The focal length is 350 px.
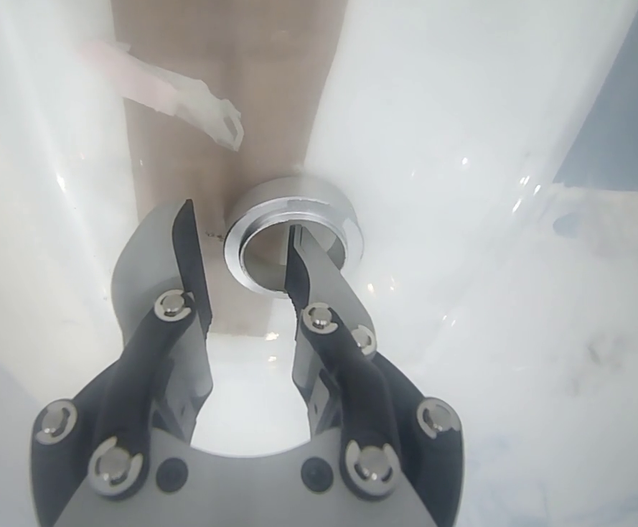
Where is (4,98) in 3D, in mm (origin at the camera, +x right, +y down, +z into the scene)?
(-102, -54, 89)

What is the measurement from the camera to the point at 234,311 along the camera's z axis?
17.3 centimetres

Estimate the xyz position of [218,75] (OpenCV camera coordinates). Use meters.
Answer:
(-0.030, -0.057, 0.097)

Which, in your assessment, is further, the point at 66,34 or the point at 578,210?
the point at 578,210

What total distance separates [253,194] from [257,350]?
106mm

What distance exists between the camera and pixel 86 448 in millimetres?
62

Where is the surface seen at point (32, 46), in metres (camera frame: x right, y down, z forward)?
(-0.084, -0.065, 0.081)

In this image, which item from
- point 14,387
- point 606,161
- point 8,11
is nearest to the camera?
point 8,11

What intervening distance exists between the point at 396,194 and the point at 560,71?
0.197 ft

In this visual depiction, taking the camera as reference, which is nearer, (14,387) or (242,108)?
(242,108)

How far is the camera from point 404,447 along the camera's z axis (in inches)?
3.00

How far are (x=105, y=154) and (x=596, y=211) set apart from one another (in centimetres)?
18.6

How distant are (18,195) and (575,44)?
197 mm

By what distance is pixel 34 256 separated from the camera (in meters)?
0.135

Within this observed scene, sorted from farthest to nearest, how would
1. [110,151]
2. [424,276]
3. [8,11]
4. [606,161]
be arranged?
1. [424,276]
2. [606,161]
3. [110,151]
4. [8,11]

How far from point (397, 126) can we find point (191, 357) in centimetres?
9.6

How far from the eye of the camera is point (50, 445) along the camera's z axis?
0.060m

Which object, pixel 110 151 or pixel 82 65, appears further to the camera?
pixel 110 151

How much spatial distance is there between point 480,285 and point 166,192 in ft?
0.476

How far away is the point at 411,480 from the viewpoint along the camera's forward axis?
0.228ft

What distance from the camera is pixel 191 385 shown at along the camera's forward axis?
8.7cm

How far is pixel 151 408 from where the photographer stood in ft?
0.217

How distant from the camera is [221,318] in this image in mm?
176
